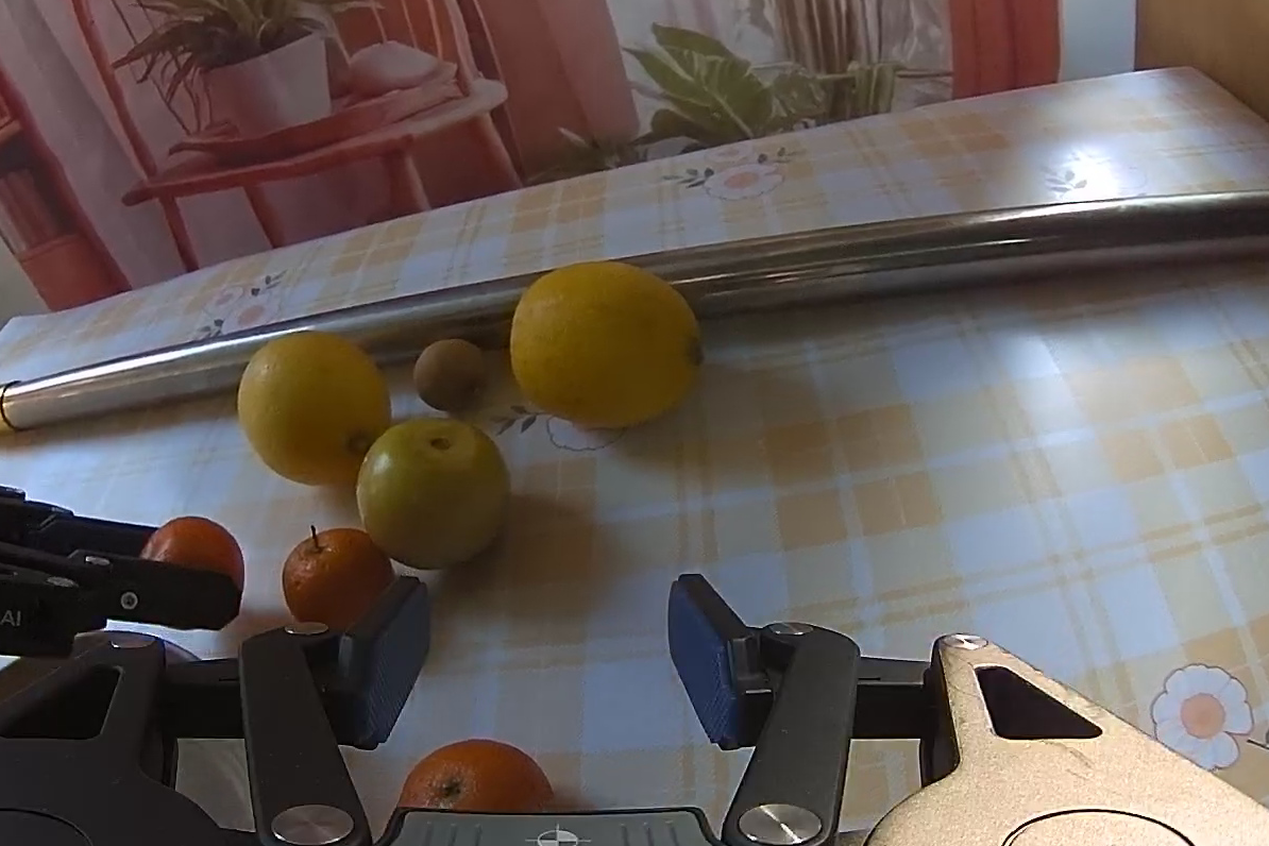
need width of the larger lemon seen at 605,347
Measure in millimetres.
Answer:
I'd say 61 mm.
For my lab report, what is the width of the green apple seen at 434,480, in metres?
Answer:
Probably around 0.047 m.
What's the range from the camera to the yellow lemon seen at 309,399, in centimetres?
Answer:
Close to 26.7 cm.
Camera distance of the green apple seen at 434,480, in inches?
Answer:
The depth is 9.1 in.
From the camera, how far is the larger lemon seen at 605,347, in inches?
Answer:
Roughly 9.6 in from the viewpoint.
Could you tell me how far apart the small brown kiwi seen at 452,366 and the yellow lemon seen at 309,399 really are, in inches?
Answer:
Somewhere around 2.3 in.
